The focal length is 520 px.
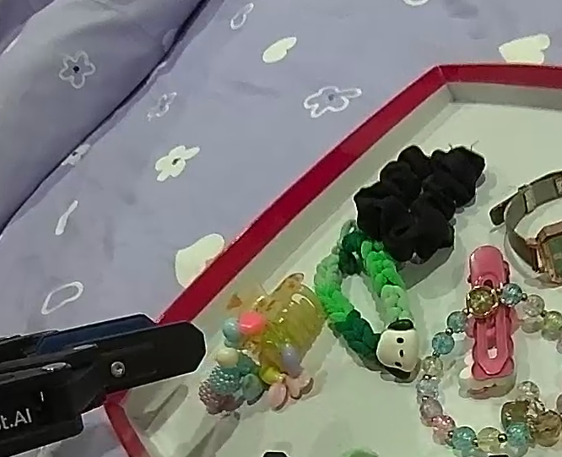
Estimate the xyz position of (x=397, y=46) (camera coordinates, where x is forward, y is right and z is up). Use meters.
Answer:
(0.389, 0.086, 0.147)

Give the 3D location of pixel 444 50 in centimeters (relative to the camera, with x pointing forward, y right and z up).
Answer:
(35.9, 11.4, 13.7)

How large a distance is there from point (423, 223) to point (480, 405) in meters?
0.09

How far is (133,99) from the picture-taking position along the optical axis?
64.3 cm

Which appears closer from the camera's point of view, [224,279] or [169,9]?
[224,279]

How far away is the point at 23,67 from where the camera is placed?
1.927ft

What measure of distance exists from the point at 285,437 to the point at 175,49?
1.966 ft

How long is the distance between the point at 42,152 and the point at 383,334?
542mm

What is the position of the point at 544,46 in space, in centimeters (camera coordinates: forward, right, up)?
(31.0, 17.2, 13.4)

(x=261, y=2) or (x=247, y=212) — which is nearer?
(x=247, y=212)

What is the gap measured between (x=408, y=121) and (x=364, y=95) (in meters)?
0.06

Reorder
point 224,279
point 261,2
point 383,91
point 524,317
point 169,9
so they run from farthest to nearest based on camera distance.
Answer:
point 169,9 > point 261,2 > point 383,91 > point 224,279 > point 524,317

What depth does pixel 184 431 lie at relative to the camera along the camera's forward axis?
0.738 ft

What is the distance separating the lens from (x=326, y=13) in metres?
0.49

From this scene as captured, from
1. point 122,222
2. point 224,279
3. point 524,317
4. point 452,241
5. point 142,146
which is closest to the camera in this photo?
point 524,317

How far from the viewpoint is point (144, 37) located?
0.64 m

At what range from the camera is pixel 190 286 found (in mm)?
265

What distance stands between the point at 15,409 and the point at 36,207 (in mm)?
504

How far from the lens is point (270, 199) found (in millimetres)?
324

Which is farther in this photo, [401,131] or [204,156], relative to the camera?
[204,156]

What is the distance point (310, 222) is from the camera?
290mm

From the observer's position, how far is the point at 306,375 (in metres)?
0.21

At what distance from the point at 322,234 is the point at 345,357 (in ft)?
0.29
